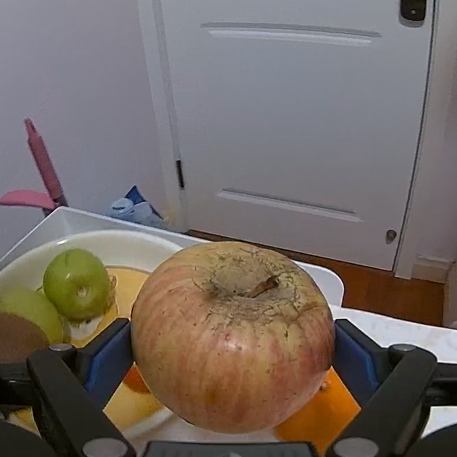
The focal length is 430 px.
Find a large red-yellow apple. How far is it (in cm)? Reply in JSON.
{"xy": [232, 336], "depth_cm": 11.0}
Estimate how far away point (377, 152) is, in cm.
115.2
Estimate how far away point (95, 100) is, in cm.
108.4
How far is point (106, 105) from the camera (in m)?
1.14
